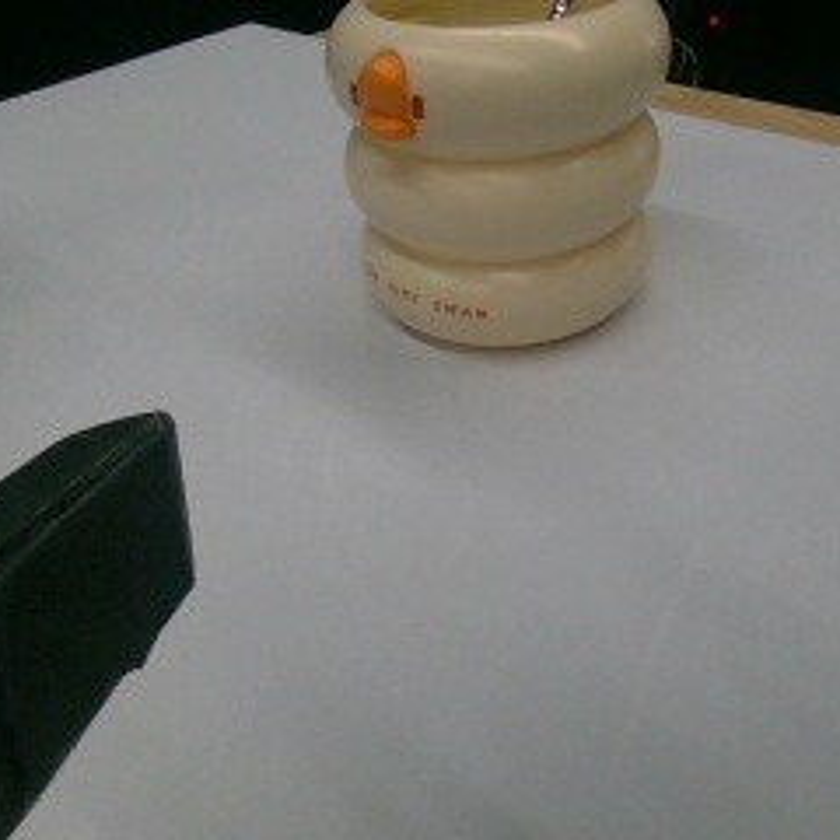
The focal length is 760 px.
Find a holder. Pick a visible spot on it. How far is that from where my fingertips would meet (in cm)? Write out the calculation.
Where the fingertips would meet: at (555, 478), depth ≈ 11.2 cm
Holder: at (502, 166), depth ≈ 21.1 cm
Ahead = object depth − fingertip depth = 21.1 − 11.2 = 9.9 cm
Right of the fingertips ≈ -0.7 cm
Down from the fingertips ≈ -7.9 cm
Distance = √(ahead² + right² + down²) = √(9.9² + (-0.7)² + (-7.9)²) = 12.7 cm
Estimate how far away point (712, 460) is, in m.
0.213
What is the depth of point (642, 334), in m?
0.258
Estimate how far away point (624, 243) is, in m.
0.245
